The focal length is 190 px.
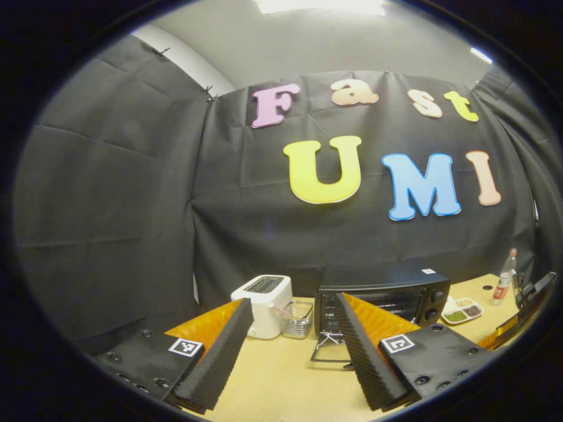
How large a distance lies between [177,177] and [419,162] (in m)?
1.17

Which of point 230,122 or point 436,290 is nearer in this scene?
point 436,290

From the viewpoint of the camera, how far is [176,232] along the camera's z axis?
0.77m

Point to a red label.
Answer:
[501, 292]

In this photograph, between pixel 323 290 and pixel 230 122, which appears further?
pixel 230 122

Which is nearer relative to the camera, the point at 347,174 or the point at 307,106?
the point at 347,174

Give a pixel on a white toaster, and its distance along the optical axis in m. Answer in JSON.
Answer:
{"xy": [264, 296], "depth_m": 0.463}

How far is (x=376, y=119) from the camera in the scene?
0.76 m

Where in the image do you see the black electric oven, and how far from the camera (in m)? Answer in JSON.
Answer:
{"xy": [382, 293], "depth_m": 0.365}

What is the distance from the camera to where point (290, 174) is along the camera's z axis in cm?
82.9

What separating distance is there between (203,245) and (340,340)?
30.62 inches

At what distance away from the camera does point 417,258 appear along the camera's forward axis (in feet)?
2.02

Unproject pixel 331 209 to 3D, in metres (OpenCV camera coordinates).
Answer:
(0.210, -0.007, 0.766)

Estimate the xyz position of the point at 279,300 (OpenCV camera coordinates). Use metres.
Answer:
(-0.008, 0.295, 0.486)

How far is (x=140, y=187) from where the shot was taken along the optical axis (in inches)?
25.03

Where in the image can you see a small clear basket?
(297, 319)

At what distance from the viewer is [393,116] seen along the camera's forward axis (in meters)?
0.73

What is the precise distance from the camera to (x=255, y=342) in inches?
17.22

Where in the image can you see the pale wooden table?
(288, 381)

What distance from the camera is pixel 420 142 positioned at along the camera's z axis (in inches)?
26.53

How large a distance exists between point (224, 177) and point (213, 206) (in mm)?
179

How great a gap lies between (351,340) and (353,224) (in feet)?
2.29
